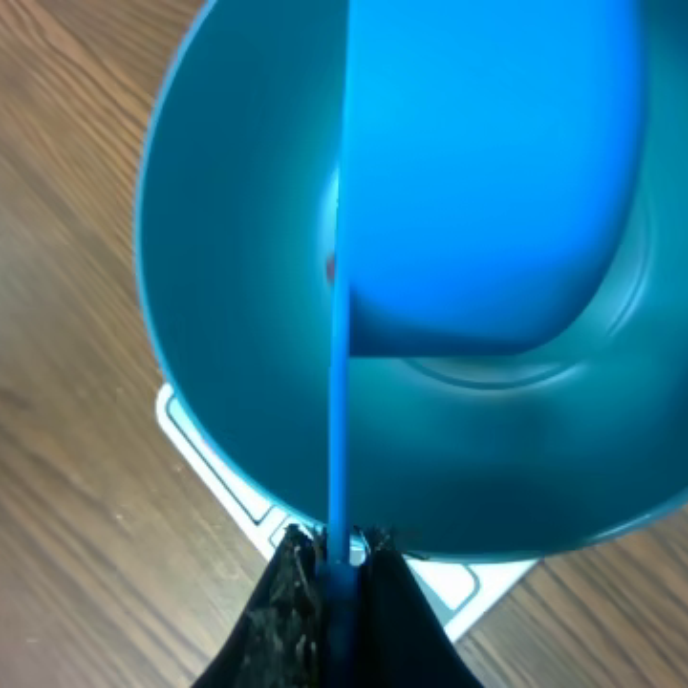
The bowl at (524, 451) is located 92 mm from the end effector's fingertips.
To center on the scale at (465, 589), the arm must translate right.
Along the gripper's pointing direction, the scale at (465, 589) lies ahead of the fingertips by 82 mm.
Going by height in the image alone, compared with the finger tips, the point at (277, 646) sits lower.
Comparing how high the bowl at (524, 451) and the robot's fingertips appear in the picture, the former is higher.
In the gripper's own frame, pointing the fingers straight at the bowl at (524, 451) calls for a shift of 47 mm right and 29 mm down.
